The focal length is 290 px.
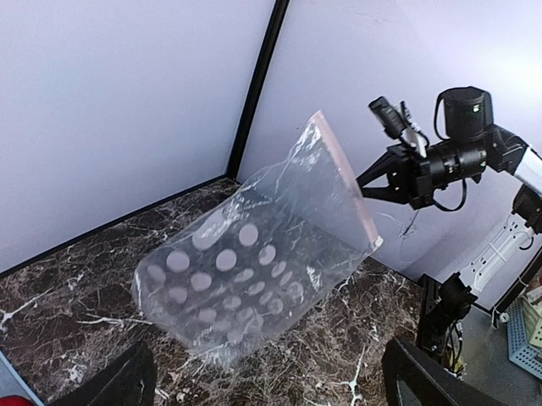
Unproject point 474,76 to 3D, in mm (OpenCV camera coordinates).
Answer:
(530, -321, 547)

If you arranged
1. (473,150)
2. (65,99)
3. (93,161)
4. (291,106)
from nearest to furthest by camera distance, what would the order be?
1. (473,150)
2. (65,99)
3. (93,161)
4. (291,106)

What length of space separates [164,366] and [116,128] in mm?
456

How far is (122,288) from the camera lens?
0.467 meters

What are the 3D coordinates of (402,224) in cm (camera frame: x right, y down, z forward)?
(40.7, 6.0, 78.5)

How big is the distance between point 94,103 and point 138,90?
0.106m

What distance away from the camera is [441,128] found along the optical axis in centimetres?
63.8

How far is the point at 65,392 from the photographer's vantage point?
0.276 metres

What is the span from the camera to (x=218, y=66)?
702mm

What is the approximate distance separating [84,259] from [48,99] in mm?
306

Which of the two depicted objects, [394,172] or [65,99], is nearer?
[394,172]

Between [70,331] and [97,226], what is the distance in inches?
11.50

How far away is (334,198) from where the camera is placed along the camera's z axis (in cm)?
37.4

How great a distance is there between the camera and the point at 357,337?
52.4 cm

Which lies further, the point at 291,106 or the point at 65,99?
the point at 291,106

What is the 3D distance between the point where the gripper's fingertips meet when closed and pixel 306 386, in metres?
0.405

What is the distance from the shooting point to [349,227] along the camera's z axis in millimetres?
392

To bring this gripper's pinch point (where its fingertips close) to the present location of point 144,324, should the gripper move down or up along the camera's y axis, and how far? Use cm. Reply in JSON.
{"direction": "down", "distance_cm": 14.4}

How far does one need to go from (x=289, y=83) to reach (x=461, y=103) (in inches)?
24.32

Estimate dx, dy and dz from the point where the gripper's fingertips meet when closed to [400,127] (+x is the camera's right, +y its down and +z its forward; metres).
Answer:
(0.169, -0.150, 0.237)

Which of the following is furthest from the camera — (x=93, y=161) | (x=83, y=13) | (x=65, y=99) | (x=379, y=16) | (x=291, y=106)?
(x=291, y=106)

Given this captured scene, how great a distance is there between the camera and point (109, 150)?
1.776ft

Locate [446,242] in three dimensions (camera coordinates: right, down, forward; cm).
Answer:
(53.4, 11.2, 73.0)

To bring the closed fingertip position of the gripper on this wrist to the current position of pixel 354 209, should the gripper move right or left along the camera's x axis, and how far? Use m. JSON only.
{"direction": "right", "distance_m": 0.120}

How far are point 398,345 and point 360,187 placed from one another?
0.317 m

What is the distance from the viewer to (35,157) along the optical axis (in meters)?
0.393

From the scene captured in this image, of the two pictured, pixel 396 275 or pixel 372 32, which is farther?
pixel 396 275
